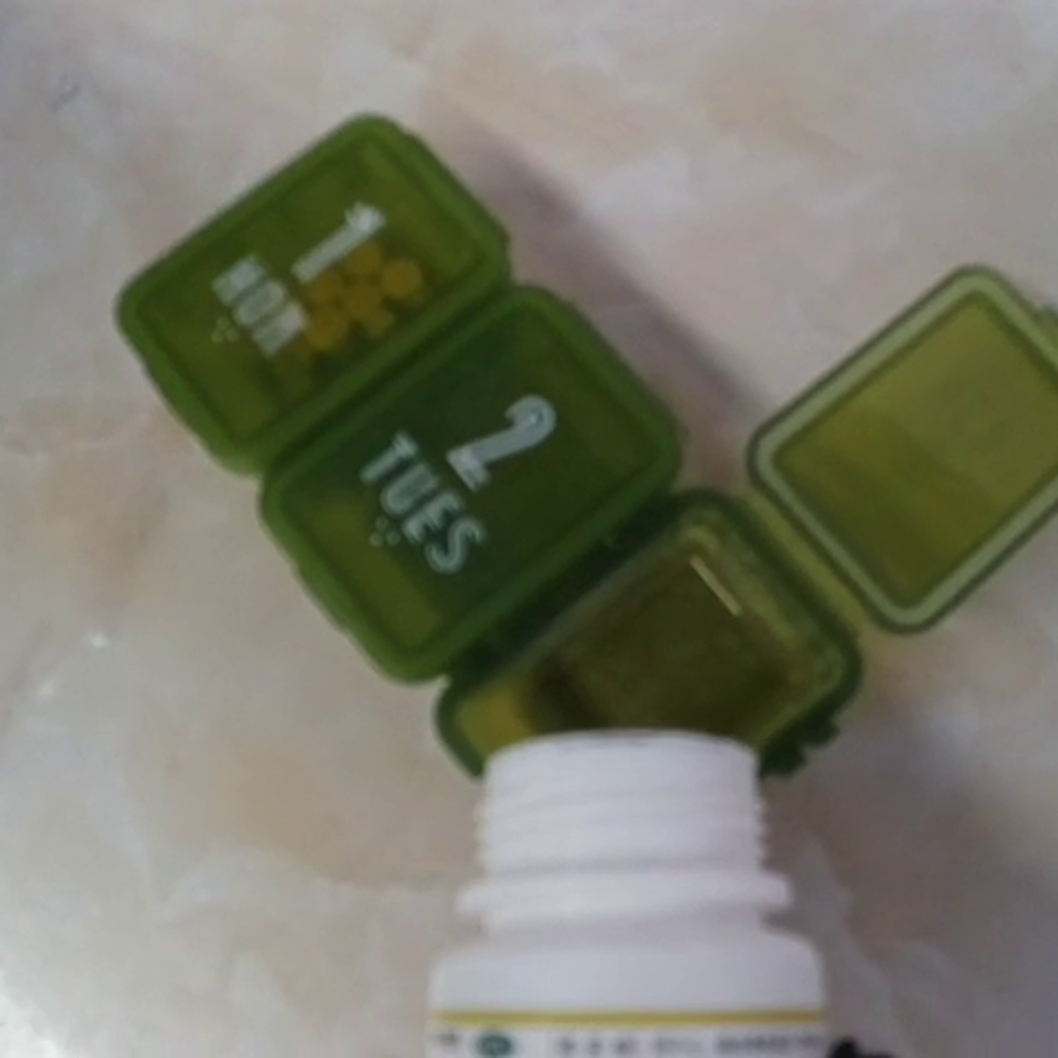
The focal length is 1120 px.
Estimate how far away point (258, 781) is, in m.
0.133
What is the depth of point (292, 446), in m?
0.118
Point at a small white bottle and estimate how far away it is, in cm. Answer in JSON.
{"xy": [624, 898], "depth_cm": 8.4}
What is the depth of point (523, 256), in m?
0.150
